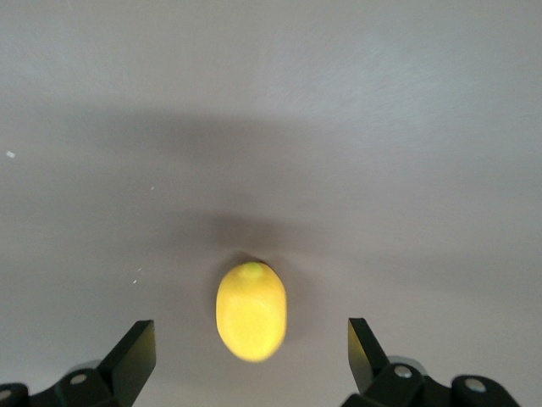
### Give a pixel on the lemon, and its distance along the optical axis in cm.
(251, 312), 26cm

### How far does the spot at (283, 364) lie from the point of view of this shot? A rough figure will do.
~33cm

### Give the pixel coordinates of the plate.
Not in this picture

